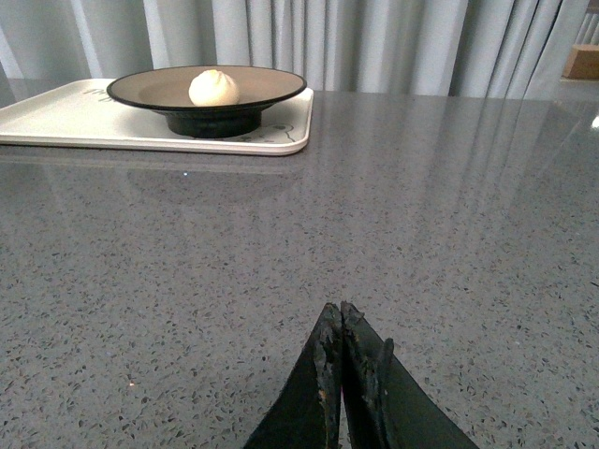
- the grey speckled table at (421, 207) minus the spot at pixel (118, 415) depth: 15.3 cm.
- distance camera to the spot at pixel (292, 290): 21.4 cm.
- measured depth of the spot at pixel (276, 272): 22.6 cm.
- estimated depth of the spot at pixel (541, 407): 15.7 cm.
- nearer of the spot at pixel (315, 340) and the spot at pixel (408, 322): The spot at pixel (315, 340).
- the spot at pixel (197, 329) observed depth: 18.7 cm.
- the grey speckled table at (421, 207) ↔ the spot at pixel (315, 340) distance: 24.3 cm.
